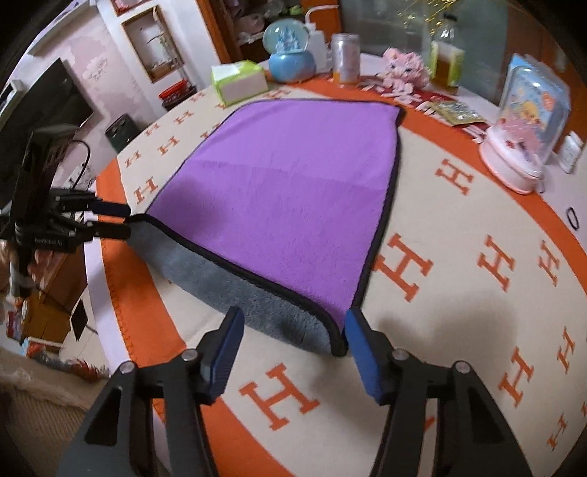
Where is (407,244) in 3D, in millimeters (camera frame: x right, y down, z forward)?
(102, -7, 184)

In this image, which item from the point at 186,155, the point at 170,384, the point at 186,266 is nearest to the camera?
the point at 170,384

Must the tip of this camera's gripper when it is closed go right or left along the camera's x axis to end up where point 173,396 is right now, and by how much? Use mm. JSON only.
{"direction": "left", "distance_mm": 40}

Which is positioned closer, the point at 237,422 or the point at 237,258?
the point at 237,422

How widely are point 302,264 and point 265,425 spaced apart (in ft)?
0.460

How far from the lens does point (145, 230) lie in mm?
223

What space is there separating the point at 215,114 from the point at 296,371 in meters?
0.446

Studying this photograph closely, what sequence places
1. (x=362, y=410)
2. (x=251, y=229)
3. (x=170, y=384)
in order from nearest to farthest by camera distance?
1. (x=170, y=384)
2. (x=362, y=410)
3. (x=251, y=229)

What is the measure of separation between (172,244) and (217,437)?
190mm

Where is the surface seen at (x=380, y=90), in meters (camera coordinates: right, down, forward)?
(0.164, -0.308, 0.320)

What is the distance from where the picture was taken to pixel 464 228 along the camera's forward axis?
17.9cm

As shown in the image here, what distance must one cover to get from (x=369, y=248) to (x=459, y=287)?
9.2 cm

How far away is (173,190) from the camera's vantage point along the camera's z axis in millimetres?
266

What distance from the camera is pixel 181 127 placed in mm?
370

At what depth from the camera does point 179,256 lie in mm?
200

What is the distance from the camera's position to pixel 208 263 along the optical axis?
188 millimetres

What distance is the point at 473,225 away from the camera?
0.178 m

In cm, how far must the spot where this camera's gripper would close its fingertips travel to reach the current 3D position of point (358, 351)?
4.7

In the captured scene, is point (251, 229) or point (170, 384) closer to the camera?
point (170, 384)

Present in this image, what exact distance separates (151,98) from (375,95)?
1624 mm

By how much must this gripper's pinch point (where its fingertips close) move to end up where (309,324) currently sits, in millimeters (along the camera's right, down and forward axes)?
(9, 12, 16)

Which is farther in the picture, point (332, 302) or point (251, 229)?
point (251, 229)

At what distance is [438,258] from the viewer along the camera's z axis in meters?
0.172

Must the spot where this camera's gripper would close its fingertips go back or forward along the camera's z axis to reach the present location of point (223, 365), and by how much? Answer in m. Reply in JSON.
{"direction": "back", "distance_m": 0.049}

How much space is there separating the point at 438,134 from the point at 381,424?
0.354 m

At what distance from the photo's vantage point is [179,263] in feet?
0.646

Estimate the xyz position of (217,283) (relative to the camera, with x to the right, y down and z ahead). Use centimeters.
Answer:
(-6.4, 2.6, 17.7)
